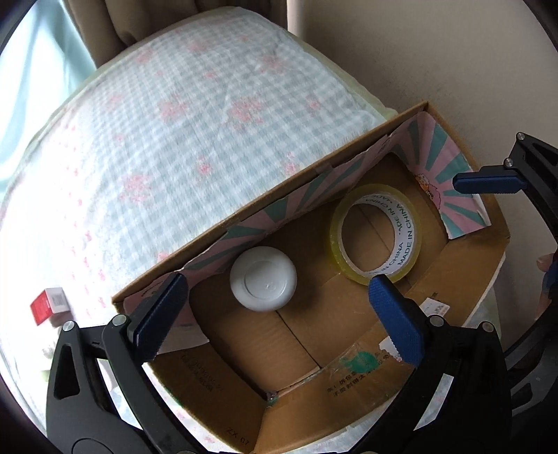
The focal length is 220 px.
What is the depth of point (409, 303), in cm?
7.9
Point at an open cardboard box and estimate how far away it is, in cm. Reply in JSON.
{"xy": [314, 388], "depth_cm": 15.0}
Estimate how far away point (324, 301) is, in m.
0.205
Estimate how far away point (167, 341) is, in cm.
13.0
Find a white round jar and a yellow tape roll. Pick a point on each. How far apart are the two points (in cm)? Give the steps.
White round jar: pixel (263, 278), depth ~ 16.3 cm
Yellow tape roll: pixel (376, 233), depth ~ 21.7 cm
Difference in the image plane ~ 12.1 cm
Depth difference = 21.7 - 16.3 = 5.4 cm
Total distance = sqrt(difference in the image plane**2 + depth difference**2) = sqrt(12.1**2 + 5.4**2) = 13.3 cm
